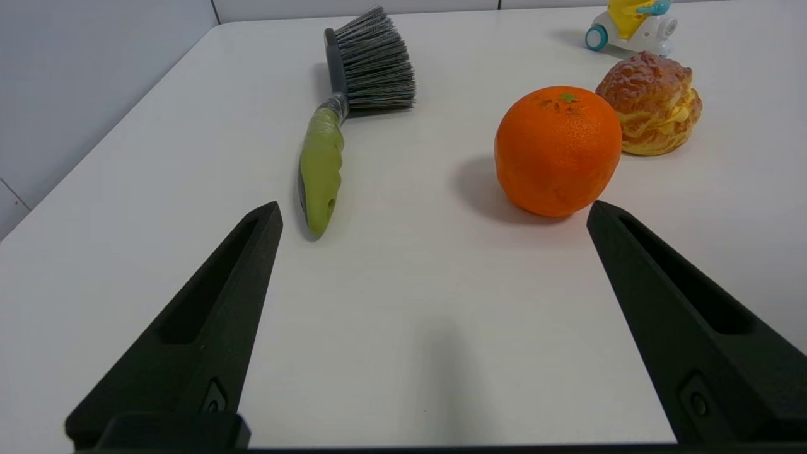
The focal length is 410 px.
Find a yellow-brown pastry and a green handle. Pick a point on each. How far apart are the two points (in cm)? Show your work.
Yellow-brown pastry: at (645, 89), depth ≈ 28.4 cm
Green handle: at (323, 144), depth ≈ 28.8 cm
Difference in the image plane ≈ 23.0 cm
Depth difference = 28.8 − 28.4 = 0.4 cm
Total distance = √(difference in the image plane² + depth difference²) = √(23.0² + 0.4²) = 23.0 cm
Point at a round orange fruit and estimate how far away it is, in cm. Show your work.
Position in the image: (558, 134)
Edges: (558, 86), (558, 216)
Apparent size = 216 − 86 = 130 px
Real size ≈ 7.5 cm
Distance = focal length × real size ÷ apparent size = 410 × 7.5 ÷ 130 = 23.7 cm
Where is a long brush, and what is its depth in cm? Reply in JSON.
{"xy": [371, 70], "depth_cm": 36.7}
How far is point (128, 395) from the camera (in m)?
0.063
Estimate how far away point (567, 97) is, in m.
0.226
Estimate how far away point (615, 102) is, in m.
0.298
